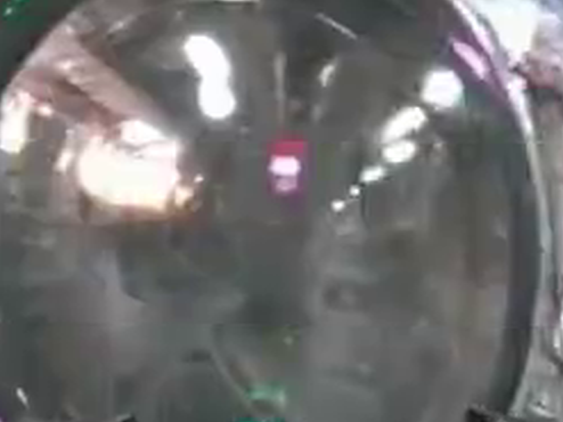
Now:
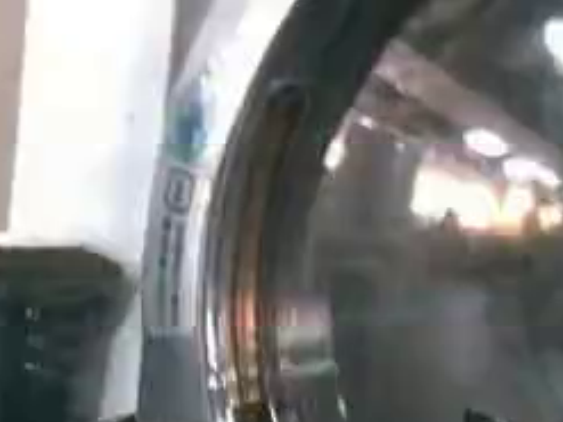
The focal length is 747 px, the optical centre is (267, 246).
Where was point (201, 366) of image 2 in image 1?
out of view
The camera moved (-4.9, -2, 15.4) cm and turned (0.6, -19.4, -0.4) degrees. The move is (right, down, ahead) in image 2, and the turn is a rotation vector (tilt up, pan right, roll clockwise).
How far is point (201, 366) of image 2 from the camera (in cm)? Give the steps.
Same point in image 1: out of view, so can't triangulate
Estimated depth ≈ 40.8 cm
